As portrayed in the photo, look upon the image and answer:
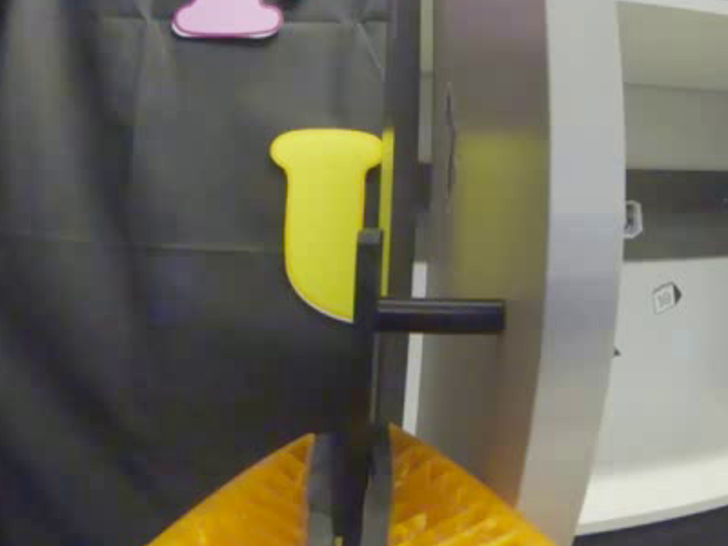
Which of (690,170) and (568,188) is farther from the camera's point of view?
(690,170)

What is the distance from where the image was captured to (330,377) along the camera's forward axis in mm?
918

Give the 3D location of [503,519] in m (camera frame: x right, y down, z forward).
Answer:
(0.027, 0.056, 0.103)

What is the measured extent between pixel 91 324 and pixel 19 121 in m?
0.380

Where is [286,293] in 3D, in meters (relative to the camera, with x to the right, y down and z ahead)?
(-0.117, 0.038, 0.882)

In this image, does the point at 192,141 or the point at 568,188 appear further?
the point at 192,141

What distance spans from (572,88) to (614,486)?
0.511 m

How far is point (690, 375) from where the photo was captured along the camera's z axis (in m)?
0.681

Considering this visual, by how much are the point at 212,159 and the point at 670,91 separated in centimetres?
65.2

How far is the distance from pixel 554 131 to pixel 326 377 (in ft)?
2.790

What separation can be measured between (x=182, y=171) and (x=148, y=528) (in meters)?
0.749

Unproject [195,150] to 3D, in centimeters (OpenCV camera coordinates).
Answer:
(-25.2, -20.1, 82.1)

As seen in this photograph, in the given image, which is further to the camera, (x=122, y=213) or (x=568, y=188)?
(x=122, y=213)

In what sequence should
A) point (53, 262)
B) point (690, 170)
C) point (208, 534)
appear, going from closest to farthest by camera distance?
point (208, 534)
point (690, 170)
point (53, 262)

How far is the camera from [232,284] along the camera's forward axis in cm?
86.8

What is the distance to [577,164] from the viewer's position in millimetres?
102

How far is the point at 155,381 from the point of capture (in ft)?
2.895

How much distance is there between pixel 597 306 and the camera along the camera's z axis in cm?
10.5

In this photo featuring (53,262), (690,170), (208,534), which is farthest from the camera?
(53,262)

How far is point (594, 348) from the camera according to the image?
0.107m

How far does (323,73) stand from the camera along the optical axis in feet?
2.712

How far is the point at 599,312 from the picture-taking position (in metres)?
0.106

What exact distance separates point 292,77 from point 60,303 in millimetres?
543
